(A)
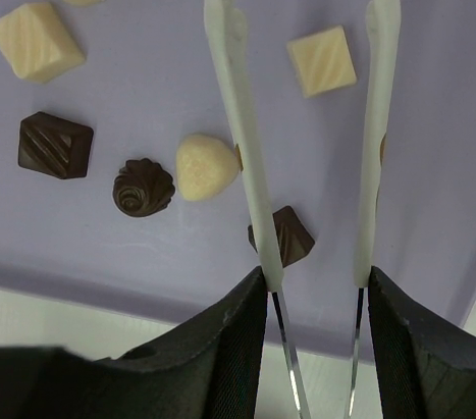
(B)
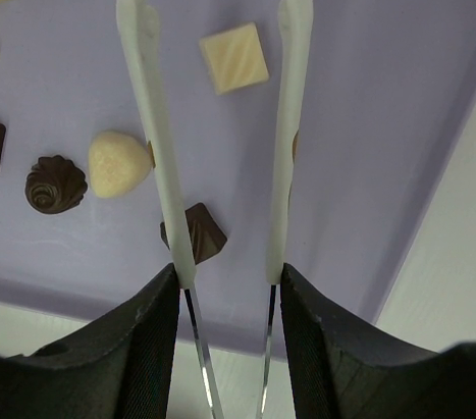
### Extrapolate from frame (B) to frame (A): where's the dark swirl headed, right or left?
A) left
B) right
B) right

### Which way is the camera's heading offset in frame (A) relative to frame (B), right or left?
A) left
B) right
A) left

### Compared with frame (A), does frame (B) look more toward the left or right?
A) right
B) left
A) right

